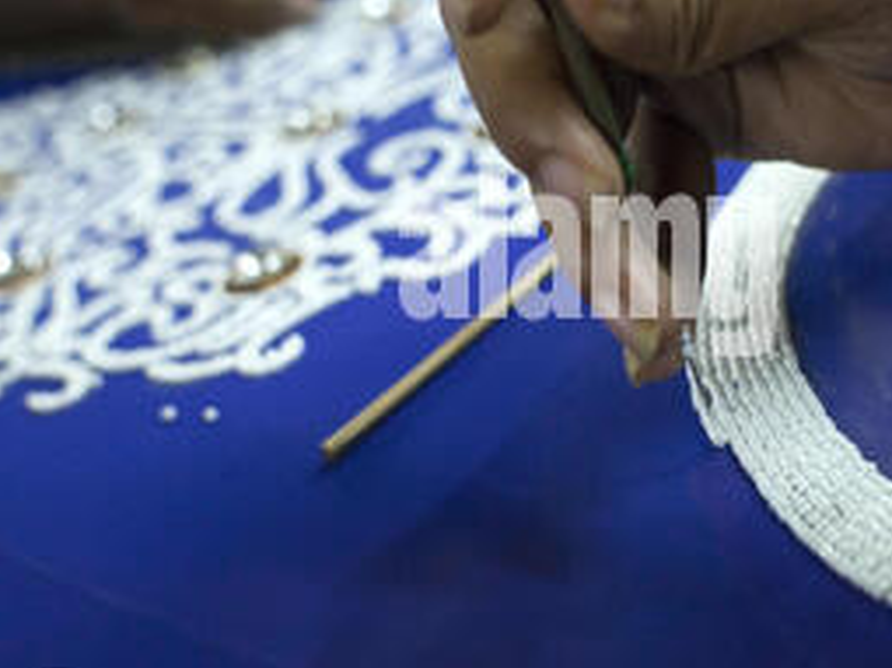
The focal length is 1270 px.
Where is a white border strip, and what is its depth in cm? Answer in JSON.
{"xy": [830, 459], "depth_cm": 31.6}
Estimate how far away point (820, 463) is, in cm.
31.5
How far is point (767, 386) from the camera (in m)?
0.338
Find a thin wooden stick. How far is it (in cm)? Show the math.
Location: (435, 361)
Endpoints: (327, 456), (554, 260)
Span in pixels = sqrt((554 - 327)**2 + (456 - 260)**2) = 300 px
Real span ~ 8.4 cm
Distance from the camera = focal length * real span / span in pixels = 1270 * 8.4 / 300 = 35.6 cm
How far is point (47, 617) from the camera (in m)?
0.328
